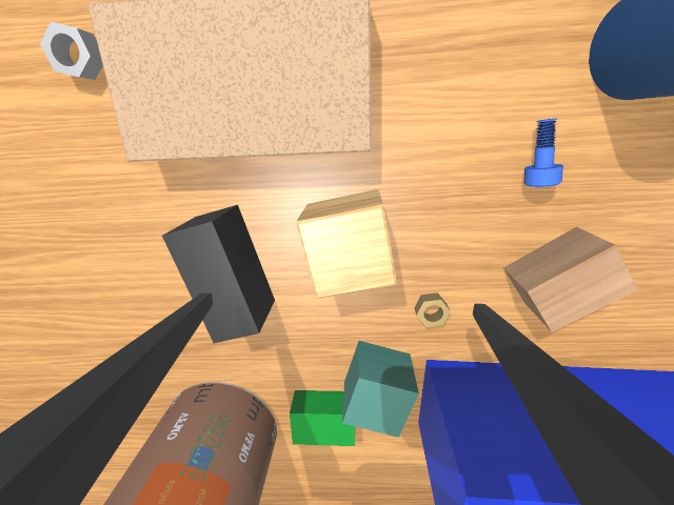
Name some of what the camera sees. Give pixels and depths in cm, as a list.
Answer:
- block (571, 278): 15.2 cm
- cube (347, 244): 14.3 cm
- bolt (544, 158): 15.0 cm
- nut (435, 316): 19.0 cm
- box (237, 76): 13.5 cm

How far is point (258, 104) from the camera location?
5.44 inches

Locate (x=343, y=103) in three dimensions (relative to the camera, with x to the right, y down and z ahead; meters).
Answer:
(0.003, -0.060, 0.136)

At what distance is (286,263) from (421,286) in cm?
7.6

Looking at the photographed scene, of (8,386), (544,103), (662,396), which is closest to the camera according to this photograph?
(544,103)

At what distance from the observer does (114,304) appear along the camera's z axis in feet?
0.670

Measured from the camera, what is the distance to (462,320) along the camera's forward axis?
0.637 feet

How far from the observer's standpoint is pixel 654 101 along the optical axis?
5.90 inches

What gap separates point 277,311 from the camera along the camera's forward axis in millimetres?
199

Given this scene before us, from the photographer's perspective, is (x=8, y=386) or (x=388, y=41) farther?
(x=8, y=386)

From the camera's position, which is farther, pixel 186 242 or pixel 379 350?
pixel 379 350

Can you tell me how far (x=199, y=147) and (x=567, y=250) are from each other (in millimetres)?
176

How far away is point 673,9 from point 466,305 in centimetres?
14.0

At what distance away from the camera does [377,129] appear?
0.527 ft

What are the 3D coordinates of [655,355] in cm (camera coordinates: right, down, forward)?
(18.4, 5.9, 19.5)

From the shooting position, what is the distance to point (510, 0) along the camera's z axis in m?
0.140

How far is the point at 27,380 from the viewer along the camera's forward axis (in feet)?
0.754

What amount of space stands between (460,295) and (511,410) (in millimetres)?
62
